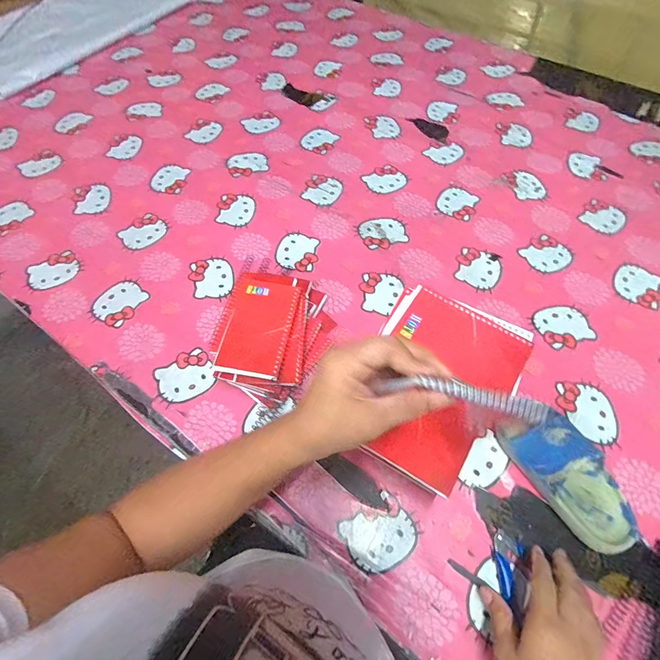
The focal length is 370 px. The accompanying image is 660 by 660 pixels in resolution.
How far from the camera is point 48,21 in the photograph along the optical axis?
3.182 ft

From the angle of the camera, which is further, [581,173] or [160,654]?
[581,173]

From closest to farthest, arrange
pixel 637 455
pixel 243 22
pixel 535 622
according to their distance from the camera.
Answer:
pixel 535 622, pixel 637 455, pixel 243 22

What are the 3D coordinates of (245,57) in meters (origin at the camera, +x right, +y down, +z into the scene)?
(-0.220, -0.713, 0.967)

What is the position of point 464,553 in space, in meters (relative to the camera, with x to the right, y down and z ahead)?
(0.148, 0.246, 0.408)

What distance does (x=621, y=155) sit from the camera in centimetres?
74.8

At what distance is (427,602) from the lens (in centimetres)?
38.5

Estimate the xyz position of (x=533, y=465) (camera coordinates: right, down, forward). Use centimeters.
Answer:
(23.2, 15.4, 42.1)

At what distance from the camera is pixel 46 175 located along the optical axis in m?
0.735

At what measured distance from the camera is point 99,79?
896mm

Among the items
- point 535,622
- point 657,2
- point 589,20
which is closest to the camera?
point 535,622

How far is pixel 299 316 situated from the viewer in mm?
491

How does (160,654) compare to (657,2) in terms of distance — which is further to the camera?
(657,2)

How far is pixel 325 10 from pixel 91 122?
2.544 feet

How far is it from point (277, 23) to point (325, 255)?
87.0cm

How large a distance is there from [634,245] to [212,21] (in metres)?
1.211

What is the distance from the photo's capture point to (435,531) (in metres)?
0.418

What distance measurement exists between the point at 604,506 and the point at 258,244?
0.593 meters

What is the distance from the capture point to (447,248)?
0.628m

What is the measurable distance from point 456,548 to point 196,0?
153.9 cm

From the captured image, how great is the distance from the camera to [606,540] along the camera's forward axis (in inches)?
15.61

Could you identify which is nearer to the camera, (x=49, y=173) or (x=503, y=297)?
(x=503, y=297)

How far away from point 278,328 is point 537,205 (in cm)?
54.6
